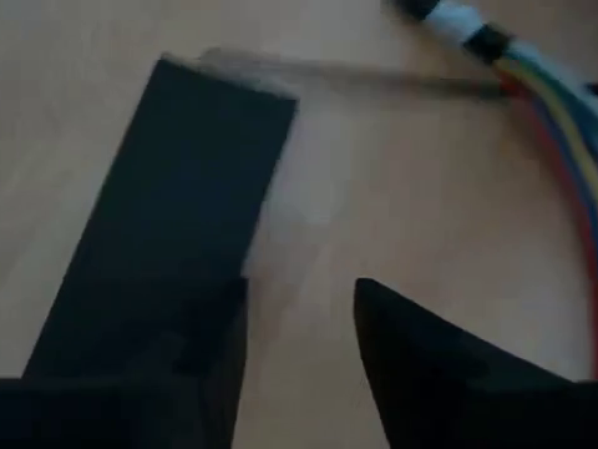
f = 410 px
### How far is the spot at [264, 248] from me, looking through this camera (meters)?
About 0.138 m.

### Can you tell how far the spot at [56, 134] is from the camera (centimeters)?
About 13.4 cm.

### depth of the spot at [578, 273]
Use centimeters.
About 15.4 cm.

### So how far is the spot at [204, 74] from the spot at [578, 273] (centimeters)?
About 15.1 cm.

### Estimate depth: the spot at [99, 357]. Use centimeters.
About 11.6 cm.

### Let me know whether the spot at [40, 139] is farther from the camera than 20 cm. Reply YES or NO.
NO.

